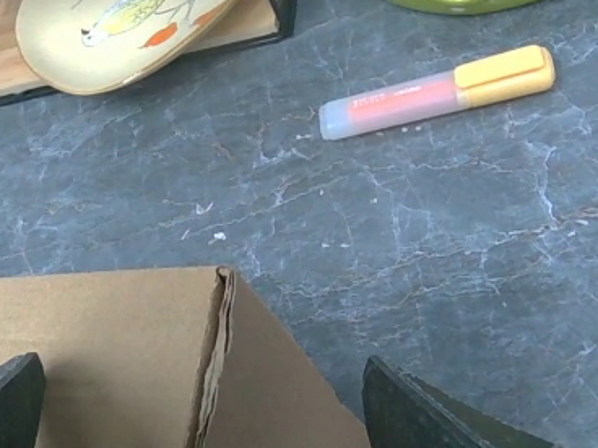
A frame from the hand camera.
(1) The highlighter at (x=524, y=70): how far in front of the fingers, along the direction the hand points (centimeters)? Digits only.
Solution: 19.5
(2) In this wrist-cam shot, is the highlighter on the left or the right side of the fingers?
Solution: right
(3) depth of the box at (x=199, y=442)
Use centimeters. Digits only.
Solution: 13.0
